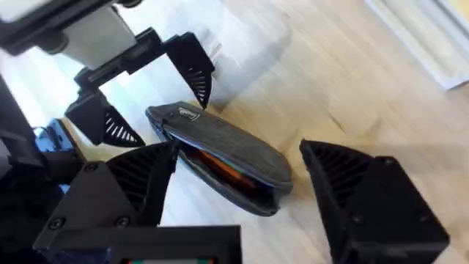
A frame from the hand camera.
How long is it, the bag?
a. 235 millimeters
b. 112 millimeters

a.

